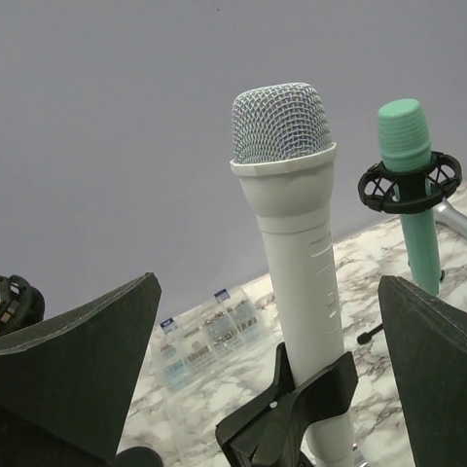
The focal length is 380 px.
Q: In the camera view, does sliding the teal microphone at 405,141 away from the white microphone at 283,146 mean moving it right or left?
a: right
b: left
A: a
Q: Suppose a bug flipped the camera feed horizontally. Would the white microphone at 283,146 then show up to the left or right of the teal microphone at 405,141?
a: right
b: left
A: a
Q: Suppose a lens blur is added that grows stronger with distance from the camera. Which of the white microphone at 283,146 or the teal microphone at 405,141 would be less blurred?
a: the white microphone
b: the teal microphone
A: a
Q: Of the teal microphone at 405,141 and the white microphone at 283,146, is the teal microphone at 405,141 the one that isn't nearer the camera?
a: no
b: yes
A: b
